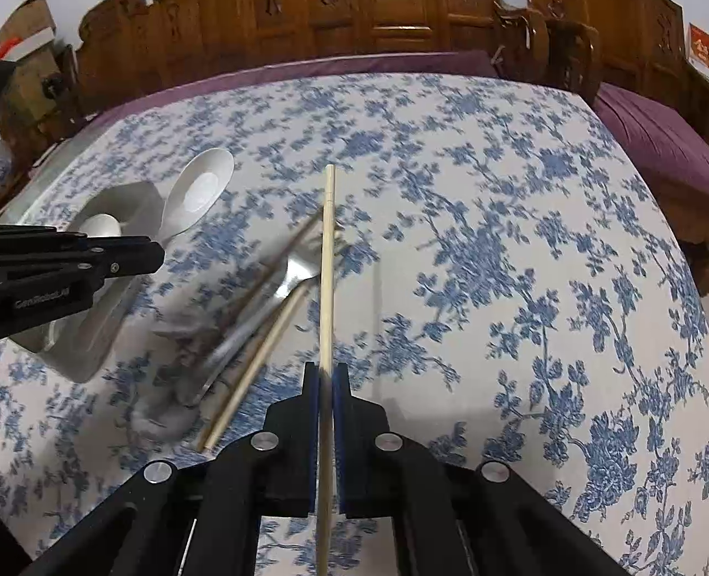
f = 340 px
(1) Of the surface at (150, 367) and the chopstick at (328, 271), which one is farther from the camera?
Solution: The surface at (150, 367).
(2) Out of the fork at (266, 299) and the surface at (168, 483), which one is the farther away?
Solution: The fork at (266, 299).
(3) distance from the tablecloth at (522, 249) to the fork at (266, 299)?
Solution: 20.6 centimeters.
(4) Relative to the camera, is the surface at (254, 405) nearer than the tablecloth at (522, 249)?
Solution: Yes.
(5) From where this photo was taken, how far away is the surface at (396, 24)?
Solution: 90.9 centimeters.
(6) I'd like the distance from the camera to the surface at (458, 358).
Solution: 20.6 centimeters.
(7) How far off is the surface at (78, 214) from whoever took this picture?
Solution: 29.0 centimeters.
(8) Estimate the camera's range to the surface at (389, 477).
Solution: 7.2 centimeters.
